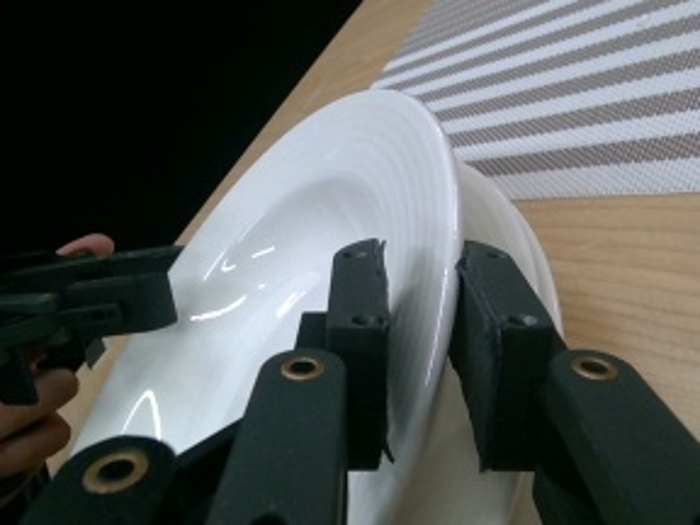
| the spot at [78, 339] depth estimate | 218 mm |
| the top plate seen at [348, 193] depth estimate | 184 mm |
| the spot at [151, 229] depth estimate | 1237 mm |
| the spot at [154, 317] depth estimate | 220 mm |
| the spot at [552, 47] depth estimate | 262 mm |
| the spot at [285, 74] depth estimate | 1288 mm |
